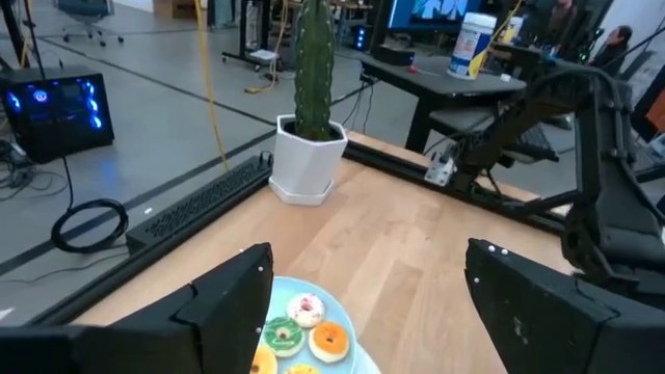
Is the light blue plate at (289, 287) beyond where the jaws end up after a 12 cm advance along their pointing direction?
Yes
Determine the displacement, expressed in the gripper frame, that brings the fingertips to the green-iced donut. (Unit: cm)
left: 7.4; down: 24.4; forward: 22.7
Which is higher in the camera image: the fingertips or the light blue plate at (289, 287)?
The fingertips
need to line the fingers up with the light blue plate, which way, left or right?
left
